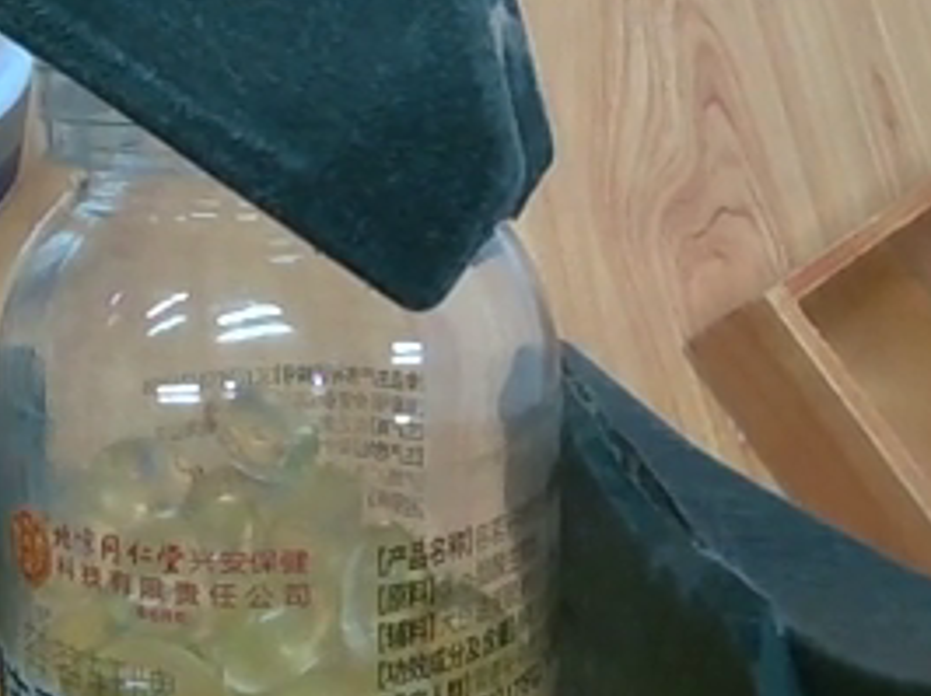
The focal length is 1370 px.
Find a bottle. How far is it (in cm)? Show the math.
Location: (274, 498)
Edges: (5, 559), (551, 559)
Size in pixels = 551 − 5 = 546 px
True size ≈ 4.8 cm
Depth = focal length × true size ÷ size in pixels = 1370 × 4.8 ÷ 546 = 12.0 cm
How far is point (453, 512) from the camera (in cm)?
11.3
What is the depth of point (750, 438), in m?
0.400
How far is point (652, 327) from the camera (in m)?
0.410
